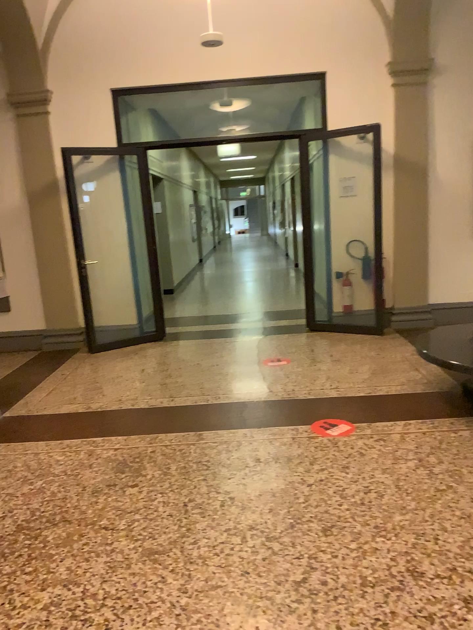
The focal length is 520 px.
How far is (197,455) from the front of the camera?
3.29m

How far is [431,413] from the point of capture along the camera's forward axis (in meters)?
3.66

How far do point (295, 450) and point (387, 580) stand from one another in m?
1.23

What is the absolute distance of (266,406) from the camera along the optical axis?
13.2ft

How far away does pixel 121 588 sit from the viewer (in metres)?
2.14

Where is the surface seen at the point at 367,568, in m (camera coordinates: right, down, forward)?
(0.54, 1.08, 2.16)

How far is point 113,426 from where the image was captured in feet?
12.6

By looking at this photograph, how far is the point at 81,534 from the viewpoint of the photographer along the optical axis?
8.26ft

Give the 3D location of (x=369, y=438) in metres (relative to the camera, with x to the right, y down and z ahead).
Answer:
(0.86, 0.84, 3.36)

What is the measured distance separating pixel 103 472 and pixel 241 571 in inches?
49.2

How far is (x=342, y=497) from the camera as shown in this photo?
2699 mm

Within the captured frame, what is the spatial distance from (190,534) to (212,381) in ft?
7.32

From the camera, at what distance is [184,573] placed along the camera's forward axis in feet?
7.22

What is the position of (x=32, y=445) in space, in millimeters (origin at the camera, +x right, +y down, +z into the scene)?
(-1394, 942, 3582)

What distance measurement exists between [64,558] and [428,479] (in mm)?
1874

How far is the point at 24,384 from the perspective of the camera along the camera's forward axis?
196 inches

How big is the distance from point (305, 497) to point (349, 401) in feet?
4.57
